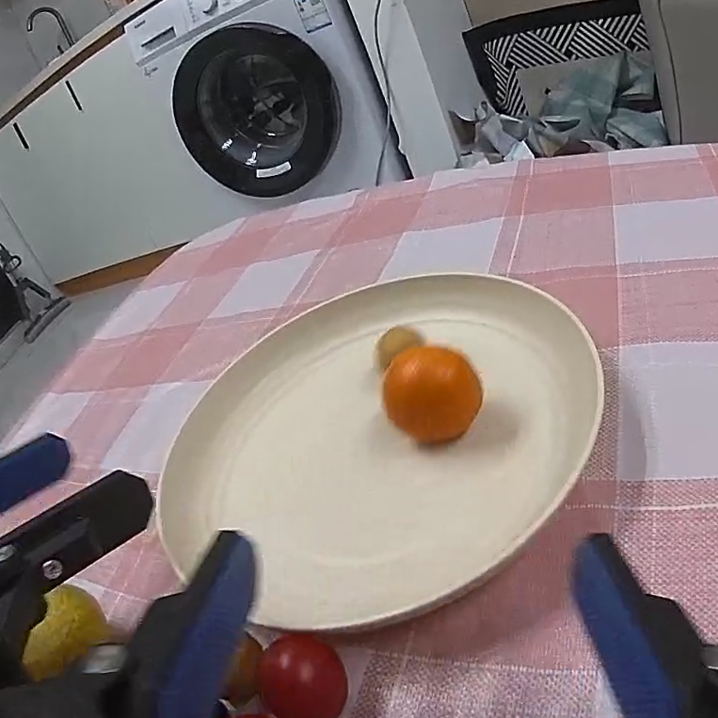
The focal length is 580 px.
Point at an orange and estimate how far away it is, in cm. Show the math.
Pixel: (431, 393)
Edge pixels: (432, 345), (432, 447)
Span in the image = 447 − 345 = 102 px
Actual span ≈ 4.2 cm
Distance from the camera = focal length × actual span / span in the image = 580 × 4.2 / 102 = 23.9 cm
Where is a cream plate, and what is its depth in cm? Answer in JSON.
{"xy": [293, 542], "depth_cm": 22.4}
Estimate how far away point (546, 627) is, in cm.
16.9
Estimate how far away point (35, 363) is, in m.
1.822
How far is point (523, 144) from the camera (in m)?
1.215
